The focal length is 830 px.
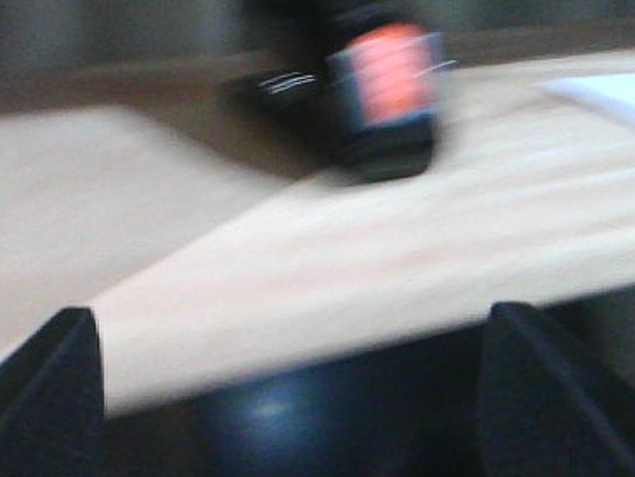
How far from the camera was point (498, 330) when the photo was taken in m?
0.110

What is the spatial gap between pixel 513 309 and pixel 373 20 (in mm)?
215

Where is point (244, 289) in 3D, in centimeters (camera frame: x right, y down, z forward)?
(-2.0, 1.4, 22.7)

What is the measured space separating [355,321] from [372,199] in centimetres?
6.3

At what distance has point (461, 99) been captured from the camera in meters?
0.381

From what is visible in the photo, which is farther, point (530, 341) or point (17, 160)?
point (17, 160)

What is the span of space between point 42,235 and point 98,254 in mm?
24

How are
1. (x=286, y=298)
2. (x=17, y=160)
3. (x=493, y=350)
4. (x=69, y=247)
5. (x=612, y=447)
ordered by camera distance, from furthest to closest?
(x=17, y=160), (x=69, y=247), (x=286, y=298), (x=493, y=350), (x=612, y=447)

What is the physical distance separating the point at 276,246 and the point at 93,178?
89mm

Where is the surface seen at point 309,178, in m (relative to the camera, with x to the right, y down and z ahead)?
(-0.003, -0.021, 0.298)

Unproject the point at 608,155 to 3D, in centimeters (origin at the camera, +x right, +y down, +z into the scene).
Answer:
(10.8, -3.1, 31.3)

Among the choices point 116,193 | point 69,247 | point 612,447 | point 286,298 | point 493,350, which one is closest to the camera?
point 612,447

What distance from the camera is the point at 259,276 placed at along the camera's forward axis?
9.21 inches

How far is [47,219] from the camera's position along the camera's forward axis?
27.0 cm

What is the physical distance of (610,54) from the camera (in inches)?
18.15

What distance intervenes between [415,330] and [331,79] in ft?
0.367

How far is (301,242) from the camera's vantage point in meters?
0.253

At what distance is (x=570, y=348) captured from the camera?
3.95 inches

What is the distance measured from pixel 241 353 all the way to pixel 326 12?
155mm

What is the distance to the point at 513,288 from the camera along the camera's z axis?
0.811 feet

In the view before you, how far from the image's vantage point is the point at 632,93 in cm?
38.1

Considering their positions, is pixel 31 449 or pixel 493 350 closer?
pixel 31 449

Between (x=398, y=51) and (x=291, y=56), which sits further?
(x=291, y=56)
